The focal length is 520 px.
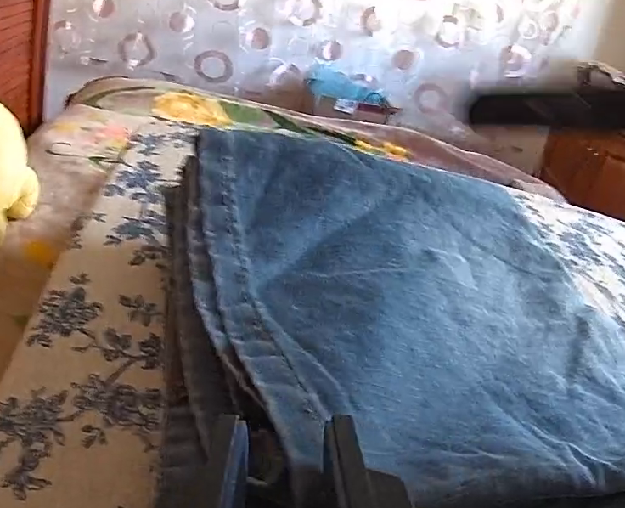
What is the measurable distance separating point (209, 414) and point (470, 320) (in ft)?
0.457

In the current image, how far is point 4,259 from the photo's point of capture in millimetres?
562

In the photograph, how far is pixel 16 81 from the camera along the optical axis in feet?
3.284

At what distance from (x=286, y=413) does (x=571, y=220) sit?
1.635 ft

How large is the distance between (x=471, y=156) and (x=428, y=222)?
137.2 cm

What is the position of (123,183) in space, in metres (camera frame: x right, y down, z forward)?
(-0.136, -0.052, 0.360)

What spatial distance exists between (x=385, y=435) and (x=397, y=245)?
0.429ft

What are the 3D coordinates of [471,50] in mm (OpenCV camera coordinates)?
(688, -884, 2067)

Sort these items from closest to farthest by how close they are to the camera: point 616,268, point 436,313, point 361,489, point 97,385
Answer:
point 361,489, point 97,385, point 436,313, point 616,268

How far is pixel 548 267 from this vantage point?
334 mm

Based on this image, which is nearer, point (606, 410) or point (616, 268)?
point (606, 410)

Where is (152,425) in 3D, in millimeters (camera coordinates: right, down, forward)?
(-65, 69, 198)

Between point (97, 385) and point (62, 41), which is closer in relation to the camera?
point (97, 385)

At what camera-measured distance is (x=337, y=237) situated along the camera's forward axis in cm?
26.7

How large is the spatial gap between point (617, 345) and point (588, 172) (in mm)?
2054

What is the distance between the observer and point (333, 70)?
2.101 meters

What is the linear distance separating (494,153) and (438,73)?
1.524 feet

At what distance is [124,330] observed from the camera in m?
0.238

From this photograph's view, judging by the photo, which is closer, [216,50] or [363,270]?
[363,270]

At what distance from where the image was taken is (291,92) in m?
2.125

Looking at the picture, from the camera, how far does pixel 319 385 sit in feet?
0.567

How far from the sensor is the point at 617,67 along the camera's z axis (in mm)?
2145

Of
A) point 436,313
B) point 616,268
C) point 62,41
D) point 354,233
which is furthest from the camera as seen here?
point 62,41
